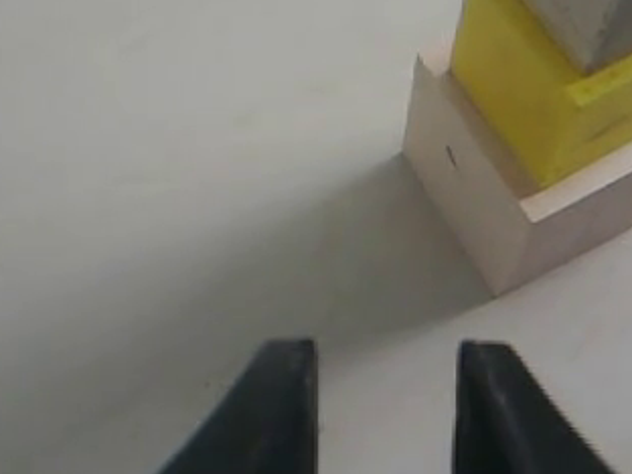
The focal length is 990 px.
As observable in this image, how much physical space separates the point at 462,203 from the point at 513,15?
11.1 centimetres

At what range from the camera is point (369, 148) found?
17.68 inches

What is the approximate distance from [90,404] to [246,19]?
7.63 inches

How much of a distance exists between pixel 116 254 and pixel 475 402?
1.088ft

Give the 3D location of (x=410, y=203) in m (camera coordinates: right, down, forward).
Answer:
(0.041, -0.015, 0.437)

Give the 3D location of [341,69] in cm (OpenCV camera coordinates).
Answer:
(1.2, -7.9, 46.7)

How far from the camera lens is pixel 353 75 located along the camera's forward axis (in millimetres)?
466

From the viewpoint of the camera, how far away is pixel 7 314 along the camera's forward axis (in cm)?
41.9

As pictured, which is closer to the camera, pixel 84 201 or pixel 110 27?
pixel 84 201

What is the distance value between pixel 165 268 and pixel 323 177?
0.079 metres

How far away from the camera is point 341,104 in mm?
459

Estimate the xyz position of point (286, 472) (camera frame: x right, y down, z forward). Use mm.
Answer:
(-3, 25, 111)

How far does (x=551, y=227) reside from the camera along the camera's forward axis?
36.4 centimetres

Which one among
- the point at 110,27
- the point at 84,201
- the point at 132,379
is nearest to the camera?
the point at 132,379

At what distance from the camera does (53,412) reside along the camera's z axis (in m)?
0.402

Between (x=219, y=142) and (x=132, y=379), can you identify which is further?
(x=219, y=142)

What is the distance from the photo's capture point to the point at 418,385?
1.323ft

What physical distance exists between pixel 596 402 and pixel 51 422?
212 millimetres

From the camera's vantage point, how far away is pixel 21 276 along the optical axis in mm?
426

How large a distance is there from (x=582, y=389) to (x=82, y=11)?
290 millimetres

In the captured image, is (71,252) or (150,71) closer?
(71,252)

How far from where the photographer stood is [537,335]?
411mm

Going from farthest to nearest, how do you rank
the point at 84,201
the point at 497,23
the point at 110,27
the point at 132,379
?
the point at 110,27
the point at 84,201
the point at 132,379
the point at 497,23
